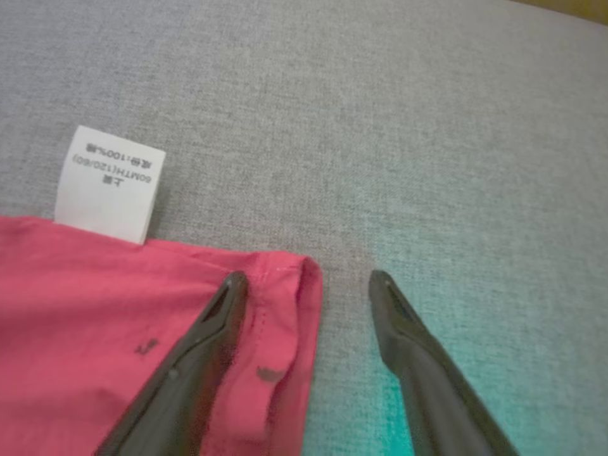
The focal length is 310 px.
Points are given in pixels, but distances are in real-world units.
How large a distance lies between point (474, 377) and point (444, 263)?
0.038m

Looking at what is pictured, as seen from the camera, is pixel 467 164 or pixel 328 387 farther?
pixel 467 164

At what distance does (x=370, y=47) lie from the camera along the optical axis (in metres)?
0.166

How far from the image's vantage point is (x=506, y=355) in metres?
0.099

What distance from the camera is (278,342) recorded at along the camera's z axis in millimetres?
91

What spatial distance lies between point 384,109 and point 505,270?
0.274ft

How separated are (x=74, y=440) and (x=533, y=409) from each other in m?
0.133

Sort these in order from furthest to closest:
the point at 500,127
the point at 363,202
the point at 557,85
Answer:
the point at 557,85, the point at 500,127, the point at 363,202

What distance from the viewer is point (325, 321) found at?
98mm

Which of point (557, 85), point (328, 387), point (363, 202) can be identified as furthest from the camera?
point (557, 85)

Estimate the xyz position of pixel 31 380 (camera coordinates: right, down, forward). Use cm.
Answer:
(-7.4, 4.1, 7.9)

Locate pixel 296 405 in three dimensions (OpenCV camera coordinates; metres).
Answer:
(-0.002, 0.050, 0.085)

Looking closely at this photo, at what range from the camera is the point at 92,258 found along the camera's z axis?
0.098 m

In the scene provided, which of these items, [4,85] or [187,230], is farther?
[4,85]

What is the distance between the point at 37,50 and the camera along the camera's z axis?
0.147 meters

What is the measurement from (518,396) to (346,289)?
2.49 inches

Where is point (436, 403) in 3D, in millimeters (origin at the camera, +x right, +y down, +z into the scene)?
(27, 36, 62)

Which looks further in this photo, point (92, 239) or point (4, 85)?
point (4, 85)

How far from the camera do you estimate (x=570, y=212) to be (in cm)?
12.7

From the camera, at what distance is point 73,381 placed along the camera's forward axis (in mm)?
80

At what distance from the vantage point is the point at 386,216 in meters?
0.117

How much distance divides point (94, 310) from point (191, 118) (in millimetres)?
82

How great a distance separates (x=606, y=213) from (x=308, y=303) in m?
0.133
